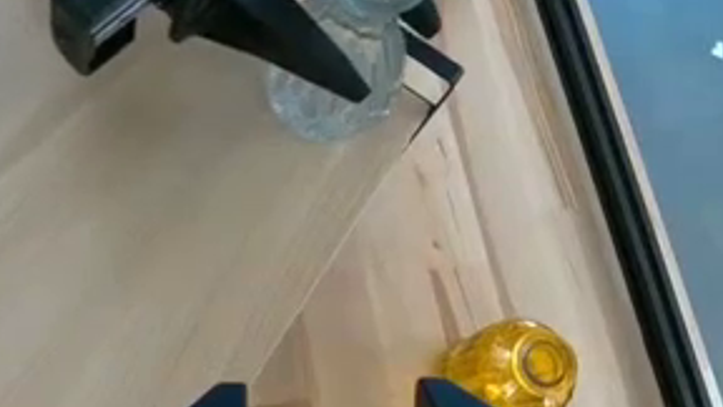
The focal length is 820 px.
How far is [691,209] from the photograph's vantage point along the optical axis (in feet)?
5.65

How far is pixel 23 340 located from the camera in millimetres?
316

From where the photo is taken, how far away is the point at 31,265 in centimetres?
32.9

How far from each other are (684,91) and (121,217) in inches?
66.56

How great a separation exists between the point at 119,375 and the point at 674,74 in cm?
172.9

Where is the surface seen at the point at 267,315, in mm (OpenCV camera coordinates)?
(-41, 49, 351)

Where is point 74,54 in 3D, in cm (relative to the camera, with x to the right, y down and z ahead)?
(-10.1, -5.3, 28.2)

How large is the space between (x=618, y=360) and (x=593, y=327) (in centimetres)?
2.7

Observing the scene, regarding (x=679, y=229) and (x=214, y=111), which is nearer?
(x=214, y=111)

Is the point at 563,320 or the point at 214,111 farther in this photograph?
the point at 563,320

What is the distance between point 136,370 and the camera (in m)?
0.33

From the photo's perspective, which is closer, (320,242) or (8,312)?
(8,312)

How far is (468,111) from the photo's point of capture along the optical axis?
1.969ft

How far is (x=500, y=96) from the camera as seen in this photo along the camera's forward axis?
613mm

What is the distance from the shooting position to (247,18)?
309mm

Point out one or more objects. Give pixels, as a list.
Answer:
- clear vase [345,28]

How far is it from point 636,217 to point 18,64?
42.0 cm

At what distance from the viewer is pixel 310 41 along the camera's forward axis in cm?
31.9
